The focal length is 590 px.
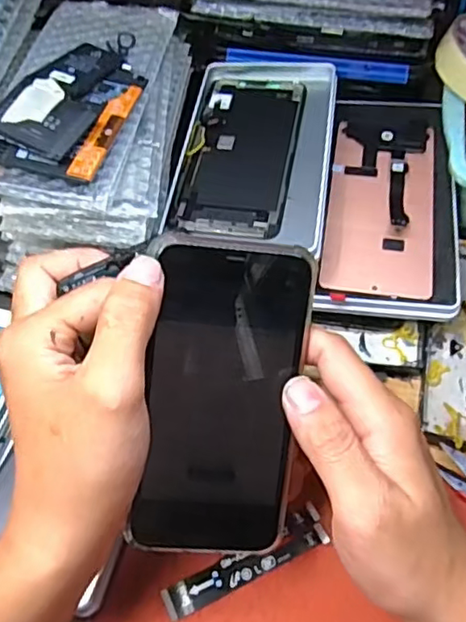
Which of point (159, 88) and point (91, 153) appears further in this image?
point (159, 88)

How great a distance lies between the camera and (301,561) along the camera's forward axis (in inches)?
13.27

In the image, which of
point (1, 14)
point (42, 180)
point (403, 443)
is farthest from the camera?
point (1, 14)

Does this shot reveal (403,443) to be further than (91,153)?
No

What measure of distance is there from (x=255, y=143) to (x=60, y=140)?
145mm

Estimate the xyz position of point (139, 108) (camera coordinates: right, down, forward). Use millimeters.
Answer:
(-58, -126, 364)

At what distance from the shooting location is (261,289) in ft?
0.895

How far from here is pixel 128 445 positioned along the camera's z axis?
0.770ft

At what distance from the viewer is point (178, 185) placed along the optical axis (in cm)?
39.2

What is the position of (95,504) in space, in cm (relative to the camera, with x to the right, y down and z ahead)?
(-5.4, 7.6, 23.5)

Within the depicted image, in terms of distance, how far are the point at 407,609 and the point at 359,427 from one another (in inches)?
2.88

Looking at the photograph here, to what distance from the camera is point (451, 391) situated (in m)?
0.387

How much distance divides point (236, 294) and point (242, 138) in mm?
183

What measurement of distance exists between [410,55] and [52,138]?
0.270m

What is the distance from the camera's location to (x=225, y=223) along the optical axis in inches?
14.85

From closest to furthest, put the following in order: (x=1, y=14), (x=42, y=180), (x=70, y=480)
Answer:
(x=70, y=480) → (x=42, y=180) → (x=1, y=14)

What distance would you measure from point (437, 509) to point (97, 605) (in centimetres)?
19.3

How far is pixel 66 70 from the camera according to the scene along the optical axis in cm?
35.7

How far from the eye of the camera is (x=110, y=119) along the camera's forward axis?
0.348 metres

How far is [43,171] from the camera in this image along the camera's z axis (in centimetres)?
33.2

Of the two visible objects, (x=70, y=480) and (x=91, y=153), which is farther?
(x=91, y=153)

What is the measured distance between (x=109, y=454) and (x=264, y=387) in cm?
8.4

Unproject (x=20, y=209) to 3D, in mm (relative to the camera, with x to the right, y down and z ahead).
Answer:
(-123, -59, 339)
